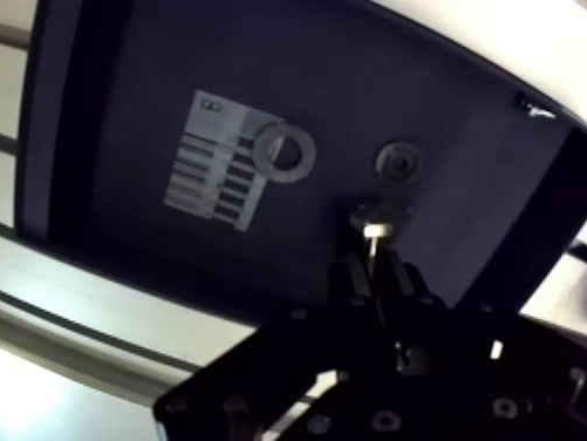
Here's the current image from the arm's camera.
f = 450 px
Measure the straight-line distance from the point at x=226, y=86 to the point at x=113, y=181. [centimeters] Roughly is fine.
About 6 cm.
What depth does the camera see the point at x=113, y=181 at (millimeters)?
It's 172 mm away.
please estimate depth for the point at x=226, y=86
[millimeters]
About 153 mm from the camera.
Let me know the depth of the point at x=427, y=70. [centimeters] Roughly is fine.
Approximately 15 cm.
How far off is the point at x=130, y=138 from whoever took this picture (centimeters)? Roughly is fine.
Close to 16 cm.
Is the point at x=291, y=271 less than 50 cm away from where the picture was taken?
Yes.
